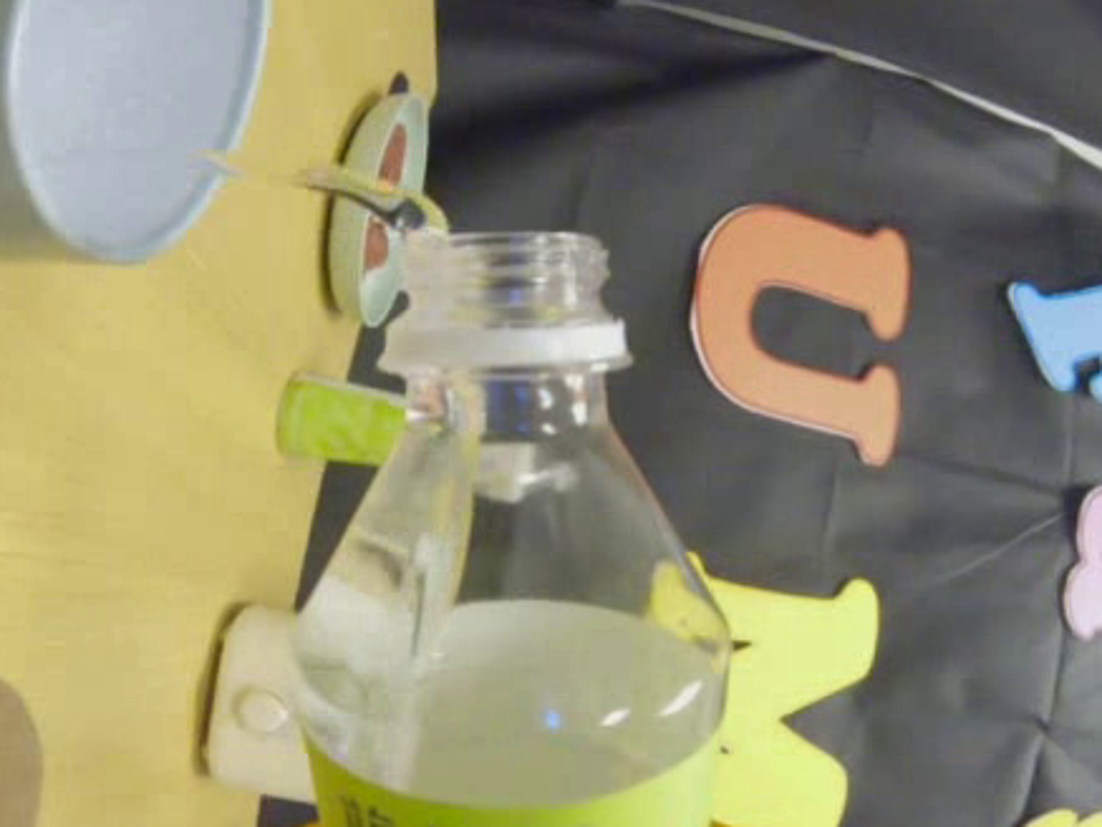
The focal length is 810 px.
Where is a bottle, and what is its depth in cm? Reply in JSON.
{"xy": [515, 639], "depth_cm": 9.5}
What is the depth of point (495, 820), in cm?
9.0
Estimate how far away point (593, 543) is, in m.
0.100
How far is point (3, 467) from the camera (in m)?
0.268
